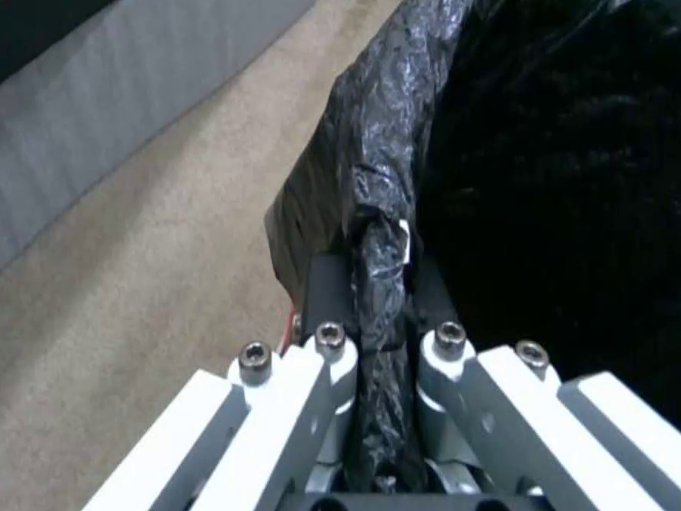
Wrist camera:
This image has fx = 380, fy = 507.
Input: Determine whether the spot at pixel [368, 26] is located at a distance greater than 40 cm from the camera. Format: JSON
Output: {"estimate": true}
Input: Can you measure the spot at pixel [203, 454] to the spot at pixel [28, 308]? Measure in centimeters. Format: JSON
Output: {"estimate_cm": 49}
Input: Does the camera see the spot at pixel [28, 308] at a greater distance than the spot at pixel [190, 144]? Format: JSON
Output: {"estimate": false}
